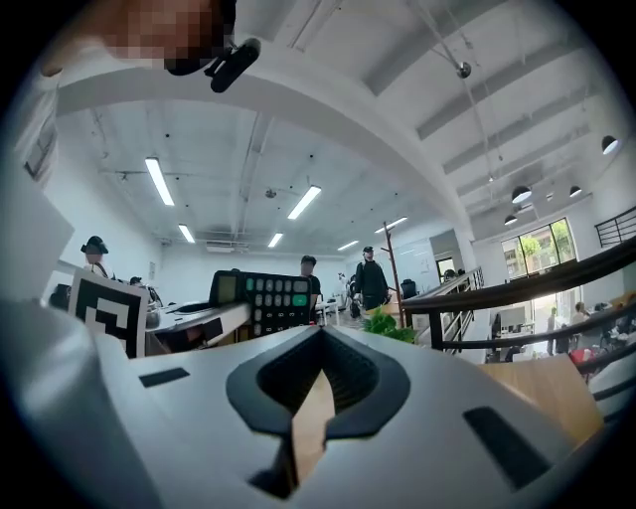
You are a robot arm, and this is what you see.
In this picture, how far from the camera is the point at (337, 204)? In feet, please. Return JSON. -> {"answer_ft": 15.1}
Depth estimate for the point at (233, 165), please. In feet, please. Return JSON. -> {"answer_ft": 7.9}
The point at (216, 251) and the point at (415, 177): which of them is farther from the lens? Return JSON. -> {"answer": "point at (216, 251)"}
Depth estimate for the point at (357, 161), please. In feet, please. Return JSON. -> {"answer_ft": 9.8}
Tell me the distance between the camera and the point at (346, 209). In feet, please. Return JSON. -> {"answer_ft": 16.2}
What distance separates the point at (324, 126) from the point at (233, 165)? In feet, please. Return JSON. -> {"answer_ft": 8.1}
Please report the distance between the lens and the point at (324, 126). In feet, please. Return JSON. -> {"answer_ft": 2.8}
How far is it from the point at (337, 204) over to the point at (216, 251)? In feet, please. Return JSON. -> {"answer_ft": 15.2}
